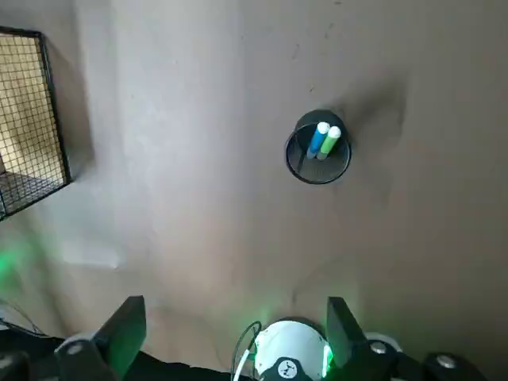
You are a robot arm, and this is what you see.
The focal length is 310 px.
Aligning the claw with the pen holder located at (317, 171) in the tool frame takes 10.2 centimetres to the right and 4.9 centimetres up.
Taken left-right from the claw, the green marker located at (329, 143) is located 10.6 centimetres to the right.
The approach-axis offset between the TCP and the green marker located at (329, 143) is 26.1 centimetres.
Along the gripper's pointing direction, the pen holder located at (317, 171) lies ahead of the fingertips by 31.8 centimetres.
To line the gripper up with the green marker located at (329, 143) in its own frame, it must move 8.9 centimetres up.
